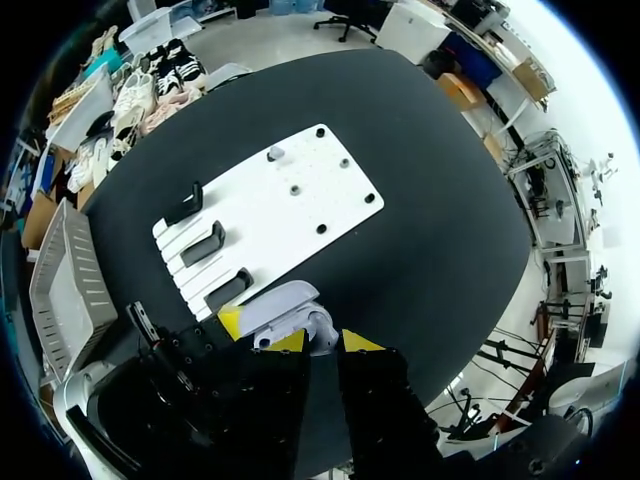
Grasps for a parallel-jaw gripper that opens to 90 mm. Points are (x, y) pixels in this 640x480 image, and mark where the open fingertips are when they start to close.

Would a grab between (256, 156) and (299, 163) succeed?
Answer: Yes

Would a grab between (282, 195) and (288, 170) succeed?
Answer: No

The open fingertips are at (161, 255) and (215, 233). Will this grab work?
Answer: No

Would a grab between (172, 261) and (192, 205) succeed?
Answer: No

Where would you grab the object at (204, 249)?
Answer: [[201, 234], [218, 262]]

